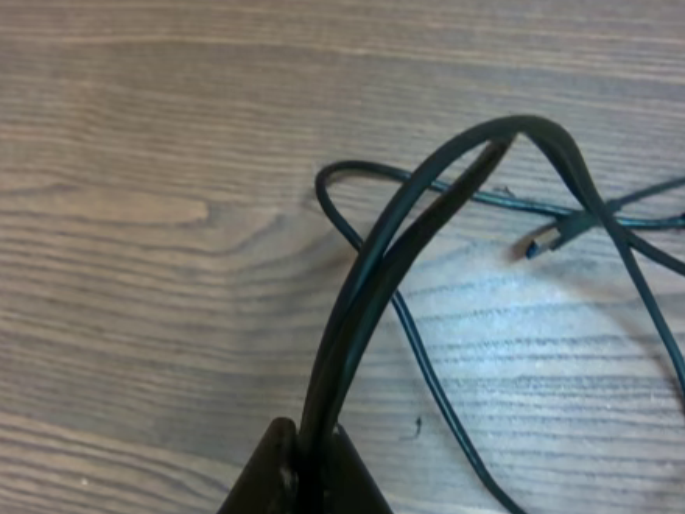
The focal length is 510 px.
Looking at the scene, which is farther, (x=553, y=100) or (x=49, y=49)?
(x=49, y=49)

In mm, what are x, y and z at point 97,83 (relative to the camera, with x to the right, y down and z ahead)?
(-135, -95, 271)

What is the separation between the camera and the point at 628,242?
24.0cm

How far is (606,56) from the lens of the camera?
0.26m

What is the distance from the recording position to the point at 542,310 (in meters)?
0.24

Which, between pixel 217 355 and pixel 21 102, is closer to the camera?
pixel 217 355

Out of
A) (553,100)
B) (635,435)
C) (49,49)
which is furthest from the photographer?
(49,49)

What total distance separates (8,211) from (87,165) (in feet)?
0.16

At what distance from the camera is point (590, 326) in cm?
23.4

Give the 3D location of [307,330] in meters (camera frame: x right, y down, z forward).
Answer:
(-0.017, 0.035, 0.241)

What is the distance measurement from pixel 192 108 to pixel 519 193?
0.17m

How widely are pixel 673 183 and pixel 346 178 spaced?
15.2 cm

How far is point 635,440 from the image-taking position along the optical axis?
22.4 centimetres

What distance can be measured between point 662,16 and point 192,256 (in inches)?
10.26

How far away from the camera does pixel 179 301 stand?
0.25 meters

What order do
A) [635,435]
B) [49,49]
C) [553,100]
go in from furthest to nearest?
[49,49] > [553,100] > [635,435]

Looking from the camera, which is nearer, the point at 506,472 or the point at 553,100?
the point at 506,472

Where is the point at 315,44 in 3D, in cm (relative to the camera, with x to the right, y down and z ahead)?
(-1.5, -11.1, 26.7)

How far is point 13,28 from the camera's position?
281 mm

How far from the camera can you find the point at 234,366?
240 mm

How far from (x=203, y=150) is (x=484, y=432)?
194mm

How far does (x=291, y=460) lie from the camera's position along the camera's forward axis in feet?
0.26

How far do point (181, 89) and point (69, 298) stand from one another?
12.4 cm
